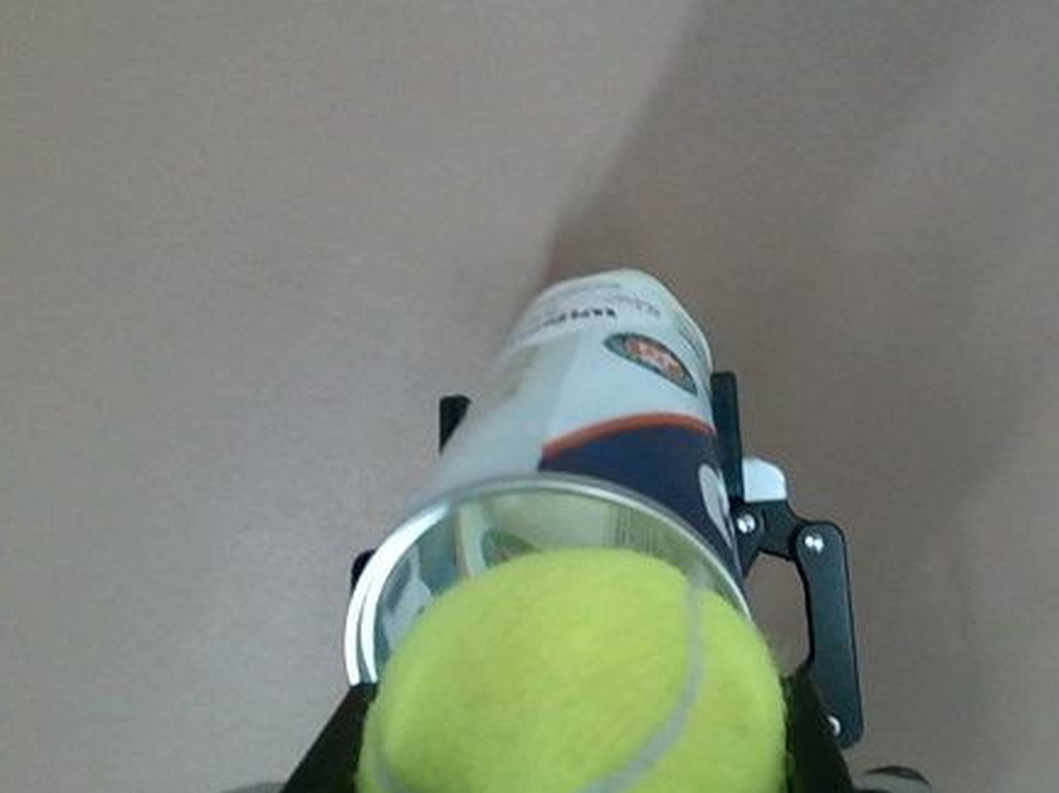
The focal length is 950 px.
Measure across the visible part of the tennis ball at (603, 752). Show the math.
Physical size ≈ 5.8 cm
Edge pixels: (362, 752), (784, 752)
Size in pixels = 784 − 362 = 422 px
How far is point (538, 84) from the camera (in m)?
0.337
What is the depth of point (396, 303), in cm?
36.3
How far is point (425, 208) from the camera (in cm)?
35.1
